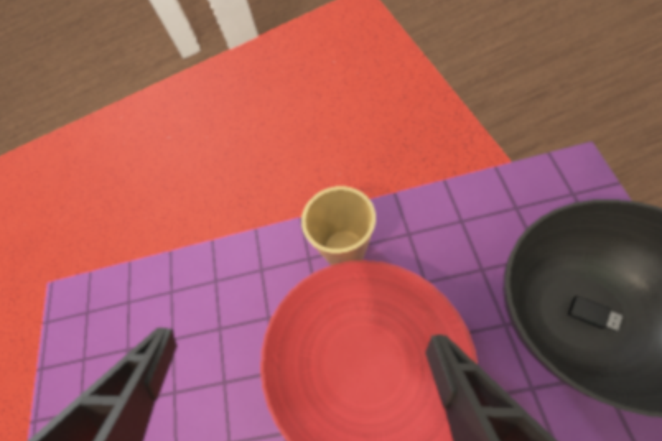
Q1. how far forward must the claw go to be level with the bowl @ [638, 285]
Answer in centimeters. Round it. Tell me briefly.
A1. 15 centimetres from the fingertips.

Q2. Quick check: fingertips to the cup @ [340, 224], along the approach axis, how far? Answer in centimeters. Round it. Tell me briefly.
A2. Still 23 centimetres.

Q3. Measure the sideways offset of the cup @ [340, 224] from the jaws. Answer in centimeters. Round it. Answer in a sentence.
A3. That's 4 centimetres right.

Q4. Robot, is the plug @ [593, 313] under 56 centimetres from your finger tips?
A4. Yep

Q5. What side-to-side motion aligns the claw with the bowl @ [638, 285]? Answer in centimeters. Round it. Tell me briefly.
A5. From here, 30 centimetres right.

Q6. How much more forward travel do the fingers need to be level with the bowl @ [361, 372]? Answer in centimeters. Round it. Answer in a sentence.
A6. I'd say 11 centimetres.

